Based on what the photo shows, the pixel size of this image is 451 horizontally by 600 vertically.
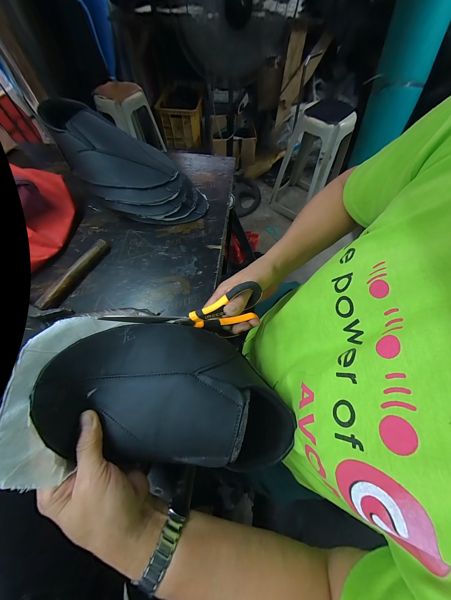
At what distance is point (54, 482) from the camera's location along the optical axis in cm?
16.9

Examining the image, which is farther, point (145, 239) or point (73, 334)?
point (145, 239)

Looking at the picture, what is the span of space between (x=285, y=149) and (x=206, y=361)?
1859mm

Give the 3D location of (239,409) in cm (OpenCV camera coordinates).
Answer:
(1.4, 11.0, 20.8)

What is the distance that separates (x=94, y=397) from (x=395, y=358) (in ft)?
0.89

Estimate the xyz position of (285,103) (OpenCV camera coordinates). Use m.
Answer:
(0.402, -1.313, 1.376)

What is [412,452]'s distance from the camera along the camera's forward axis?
12.8 centimetres

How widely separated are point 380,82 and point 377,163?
1.32 m

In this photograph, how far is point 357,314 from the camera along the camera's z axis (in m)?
0.19

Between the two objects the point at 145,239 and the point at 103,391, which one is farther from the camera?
the point at 145,239

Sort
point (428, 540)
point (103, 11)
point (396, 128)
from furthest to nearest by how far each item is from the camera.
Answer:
point (103, 11), point (396, 128), point (428, 540)

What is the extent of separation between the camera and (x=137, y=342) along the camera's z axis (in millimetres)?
225

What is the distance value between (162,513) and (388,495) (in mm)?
196

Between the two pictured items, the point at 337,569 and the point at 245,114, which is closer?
the point at 337,569

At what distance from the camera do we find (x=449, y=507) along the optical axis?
0.11 metres

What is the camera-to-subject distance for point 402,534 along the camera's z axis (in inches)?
4.97

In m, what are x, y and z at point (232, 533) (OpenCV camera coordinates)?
(0.007, 0.233, 0.205)

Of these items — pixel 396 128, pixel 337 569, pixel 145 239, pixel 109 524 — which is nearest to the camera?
pixel 109 524

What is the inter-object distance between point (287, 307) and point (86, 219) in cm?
49.6

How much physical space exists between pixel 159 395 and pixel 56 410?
0.09m

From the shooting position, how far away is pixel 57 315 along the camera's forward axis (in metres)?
0.36

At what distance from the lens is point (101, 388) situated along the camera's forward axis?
214mm

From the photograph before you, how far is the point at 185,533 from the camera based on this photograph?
195 millimetres
